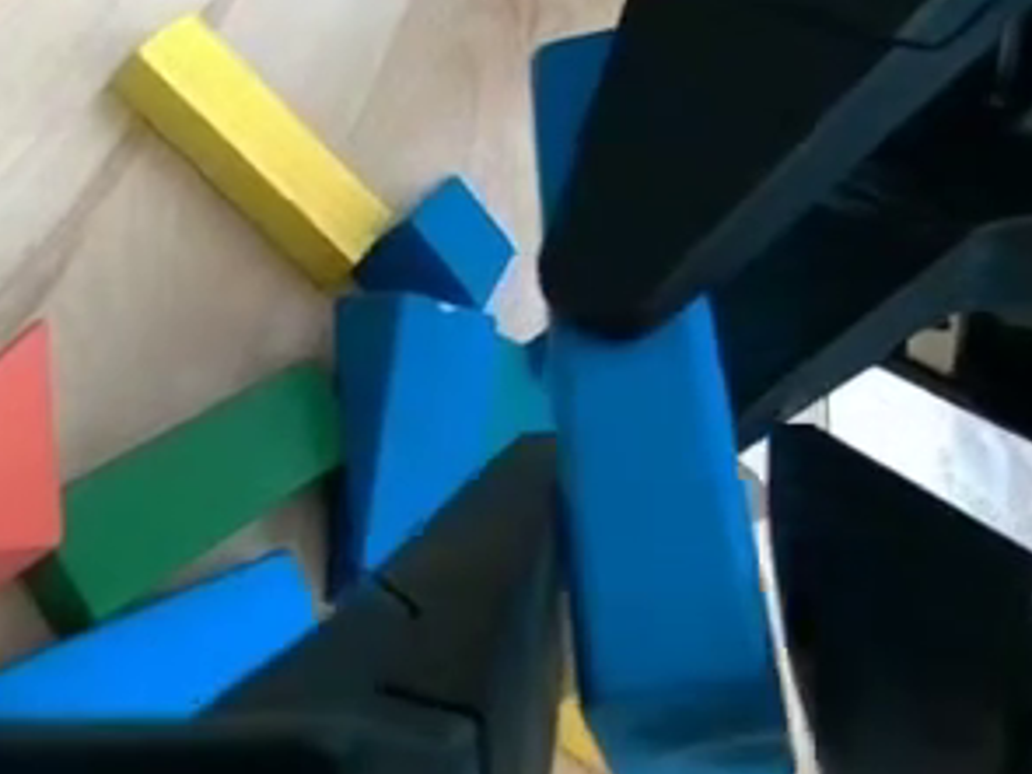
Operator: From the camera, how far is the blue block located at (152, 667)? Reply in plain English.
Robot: 0.207 metres from the camera.
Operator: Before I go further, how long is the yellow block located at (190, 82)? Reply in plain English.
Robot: Around 0.071 metres, longest side.
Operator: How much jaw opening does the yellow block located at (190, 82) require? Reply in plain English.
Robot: Something like 0.026 metres.
